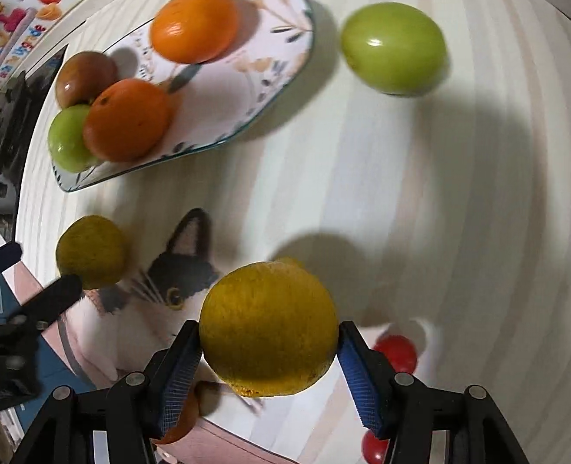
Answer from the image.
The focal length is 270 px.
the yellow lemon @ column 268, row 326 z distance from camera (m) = 0.089
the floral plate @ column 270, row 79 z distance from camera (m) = 0.144
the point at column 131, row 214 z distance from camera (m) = 0.187
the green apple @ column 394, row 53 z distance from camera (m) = 0.096
